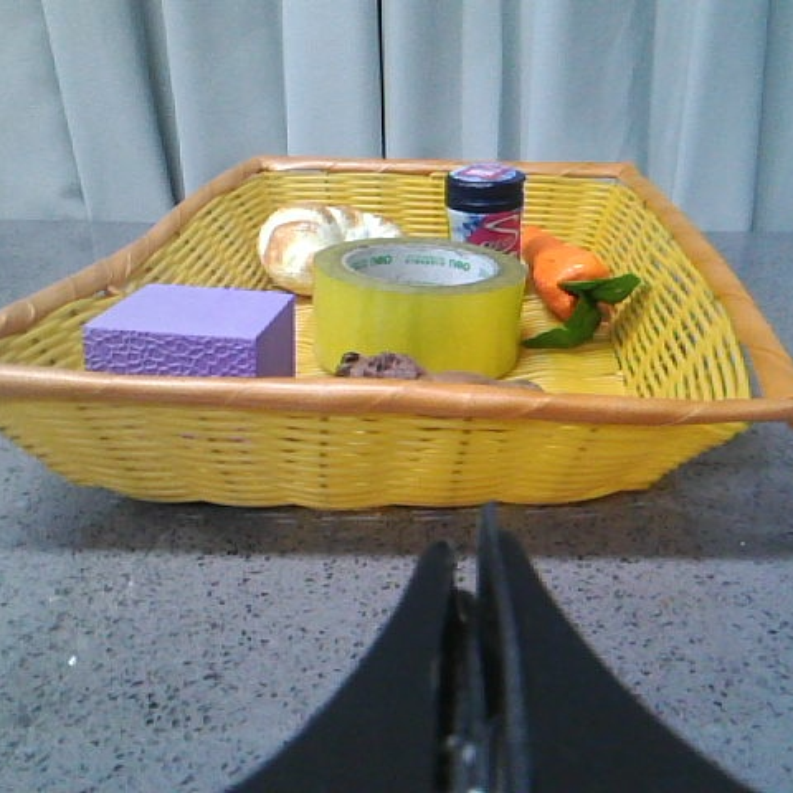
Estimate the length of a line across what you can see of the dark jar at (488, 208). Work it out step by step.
Actual size: about 4.5 cm
Edge pixels: (446, 206), (522, 210)
Size in pixels = sqrt((522 - 446)^2 + (210 - 206)^2) = 76 px
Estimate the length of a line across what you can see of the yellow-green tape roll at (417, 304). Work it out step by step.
Actual size: about 10.4 cm
Edge pixels: (313, 303), (523, 309)
Size in pixels = sqrt((523 - 313)^2 + (309 - 303)^2) = 210 px
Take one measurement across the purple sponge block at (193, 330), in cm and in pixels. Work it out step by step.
Actual size: about 7.5 cm
Edge pixels: (85, 328), (293, 332)
Size in pixels = sqrt((293 - 85)^2 + (332 - 328)^2) = 208 px
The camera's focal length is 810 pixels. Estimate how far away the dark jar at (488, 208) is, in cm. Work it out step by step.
Distance = focal length * actual size / size in pixels = 810 * 4.5 / 76 = 48.0 cm
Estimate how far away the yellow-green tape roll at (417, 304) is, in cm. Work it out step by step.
Distance = focal length * actual size / size in pixels = 810 * 10.4 / 210 = 40.1 cm
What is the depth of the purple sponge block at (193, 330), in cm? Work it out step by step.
Distance = focal length * actual size / size in pixels = 810 * 7.5 / 208 = 29.2 cm
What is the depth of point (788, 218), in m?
0.751
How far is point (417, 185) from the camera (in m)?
0.591
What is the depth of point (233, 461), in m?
0.271
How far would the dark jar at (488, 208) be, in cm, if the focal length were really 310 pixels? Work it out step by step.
Distance = focal length * actual size / size in pixels = 310 * 4.5 / 76 = 18.4 cm
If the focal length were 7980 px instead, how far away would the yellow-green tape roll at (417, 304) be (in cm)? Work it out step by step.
Distance = focal length * actual size / size in pixels = 7980 * 10.4 / 210 = 395.2 cm
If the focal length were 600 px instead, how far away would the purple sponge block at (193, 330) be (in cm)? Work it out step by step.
Distance = focal length * actual size / size in pixels = 600 * 7.5 / 208 = 21.6 cm
